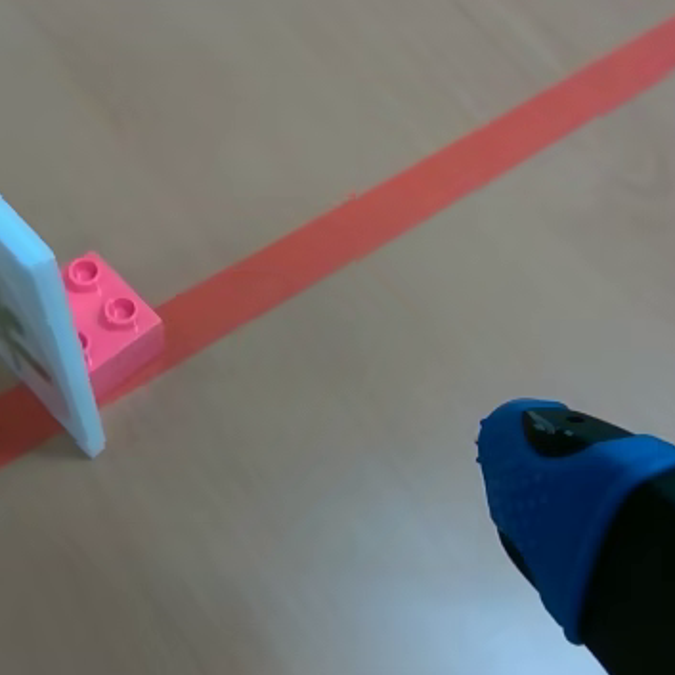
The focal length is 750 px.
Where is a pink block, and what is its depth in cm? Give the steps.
Position in the image: (121, 329)
Edge pixels: (98, 254), (131, 372)
Apparent span = sqrt((131 - 98)**2 + (372 - 254)**2) = 123 px
True span ~ 3.5 cm
Depth = focal length * true span / apparent span = 750 * 3.5 / 123 = 21.3 cm
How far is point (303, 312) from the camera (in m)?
0.239
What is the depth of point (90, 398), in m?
0.179
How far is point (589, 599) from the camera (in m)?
0.092
